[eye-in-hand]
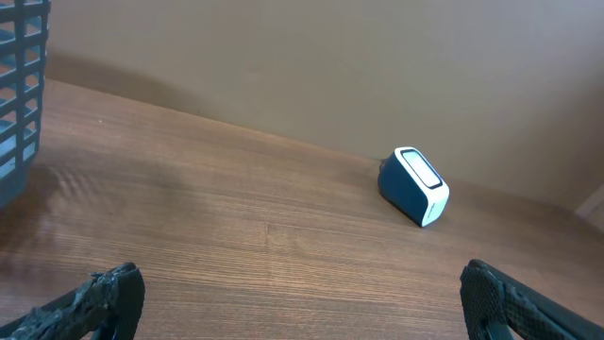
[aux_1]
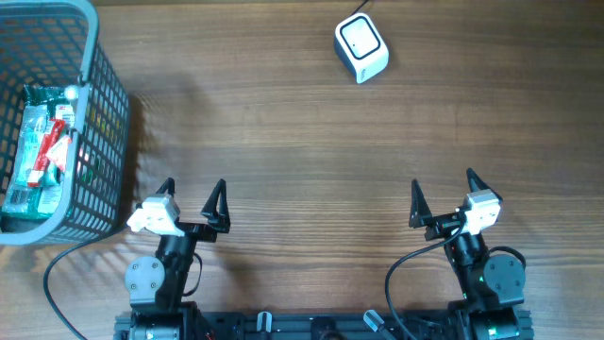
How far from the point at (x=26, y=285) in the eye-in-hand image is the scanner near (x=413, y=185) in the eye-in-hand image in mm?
478
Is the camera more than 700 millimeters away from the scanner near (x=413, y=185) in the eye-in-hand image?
no
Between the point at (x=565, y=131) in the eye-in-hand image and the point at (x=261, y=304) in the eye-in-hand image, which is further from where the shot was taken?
point at (x=565, y=131) in the eye-in-hand image
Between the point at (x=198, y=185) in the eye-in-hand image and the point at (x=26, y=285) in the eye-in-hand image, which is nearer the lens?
point at (x=26, y=285) in the eye-in-hand image
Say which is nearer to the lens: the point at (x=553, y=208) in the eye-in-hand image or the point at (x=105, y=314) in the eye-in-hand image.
point at (x=105, y=314) in the eye-in-hand image
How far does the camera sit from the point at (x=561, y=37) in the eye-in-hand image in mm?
597
